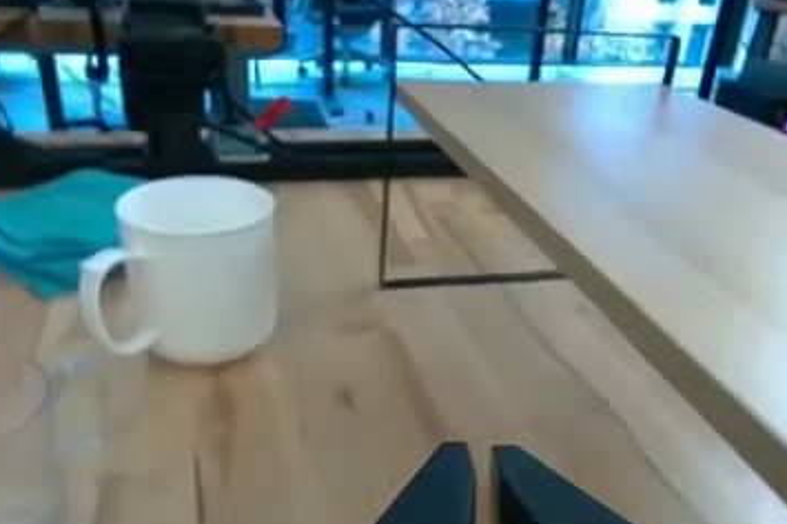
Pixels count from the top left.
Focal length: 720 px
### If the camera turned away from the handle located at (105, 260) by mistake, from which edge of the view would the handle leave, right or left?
left

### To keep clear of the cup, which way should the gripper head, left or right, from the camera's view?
right

